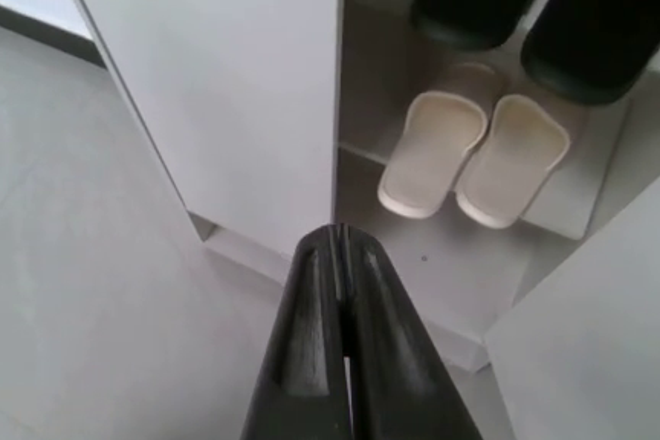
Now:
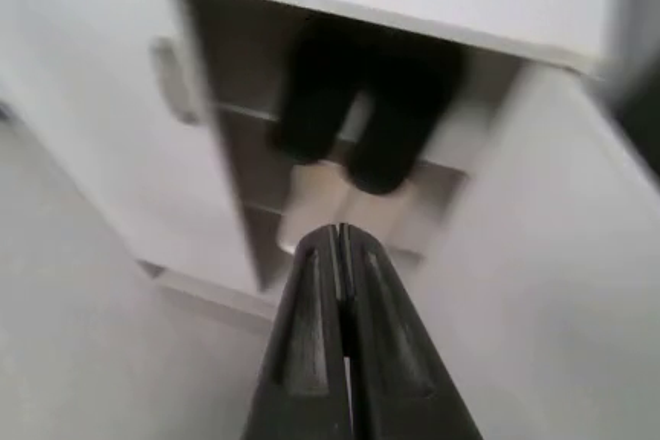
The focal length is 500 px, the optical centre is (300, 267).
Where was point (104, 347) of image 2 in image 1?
[135, 311]
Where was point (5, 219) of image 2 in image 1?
[50, 157]
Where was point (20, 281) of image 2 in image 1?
[55, 226]
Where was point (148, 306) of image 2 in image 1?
[191, 271]
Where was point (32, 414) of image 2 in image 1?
[44, 376]
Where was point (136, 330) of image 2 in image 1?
[173, 297]
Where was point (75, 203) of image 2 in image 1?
[127, 149]
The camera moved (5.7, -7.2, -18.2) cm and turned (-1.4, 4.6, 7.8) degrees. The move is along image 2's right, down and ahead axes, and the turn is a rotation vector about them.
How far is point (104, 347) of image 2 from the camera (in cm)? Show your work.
Same point in image 1: (135, 311)
Lens distortion: small
Without the rotation = (135, 311) rotated by (1.4, -4.6, -7.8) degrees = (97, 325)
Disparity in y = 325 - 347 = -22 px
Pixels from centre = 325 - 267 = 58 px
Depth = (focal length × move down - pixels from centre × move ahead) / disparity = (500 × (-7.2) - 58 × (-18.2)) / (-22) = (-3600 - (-1055.6)) / (-22) = -2544.4 / (-22) = 115.7 cm
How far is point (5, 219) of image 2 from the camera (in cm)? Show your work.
Same point in image 1: (50, 157)
Lens distortion: small
Without the rotation = (50, 157) rotated by (1.4, -4.6, -7.8) degrees = (-18, 178)
Disparity in y = 178 - 219 = -41 px
Pixels from centre = 178 - 267 = -89 px
Depth = (focal length × move down - pixels from centre × move ahead) / disparity = (500 × (-7.2) - (-89) × (-18.2)) / (-41) = (-3600 - 1619.8) / (-41) = -5219.8 / (-41) = 127.3 cm
